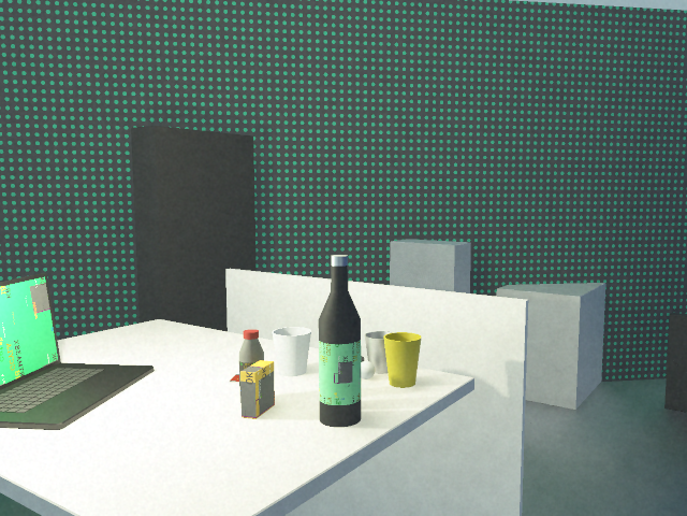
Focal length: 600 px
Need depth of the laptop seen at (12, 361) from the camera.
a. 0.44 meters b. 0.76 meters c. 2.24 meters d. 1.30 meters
d

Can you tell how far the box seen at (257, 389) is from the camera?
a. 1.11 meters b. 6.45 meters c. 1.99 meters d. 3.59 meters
a

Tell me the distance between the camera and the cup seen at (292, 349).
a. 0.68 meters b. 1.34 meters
b

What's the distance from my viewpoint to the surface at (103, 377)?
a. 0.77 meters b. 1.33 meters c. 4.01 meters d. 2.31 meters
b

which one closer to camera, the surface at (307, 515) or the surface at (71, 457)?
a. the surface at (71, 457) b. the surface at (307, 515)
a

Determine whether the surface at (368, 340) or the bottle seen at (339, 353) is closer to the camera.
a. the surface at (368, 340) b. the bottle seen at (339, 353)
b

